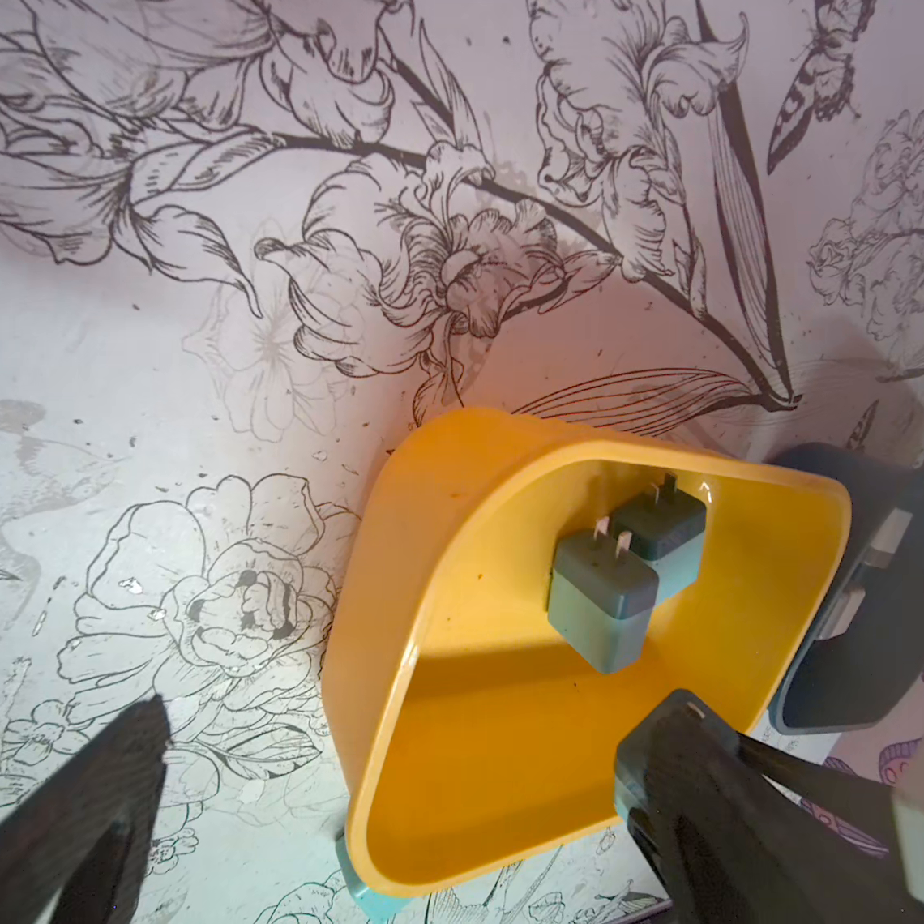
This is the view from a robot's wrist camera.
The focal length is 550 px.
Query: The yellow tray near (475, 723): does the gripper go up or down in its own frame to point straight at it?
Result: down
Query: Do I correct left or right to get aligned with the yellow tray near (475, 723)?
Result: right
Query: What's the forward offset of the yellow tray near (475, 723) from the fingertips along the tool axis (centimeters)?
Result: 11.1
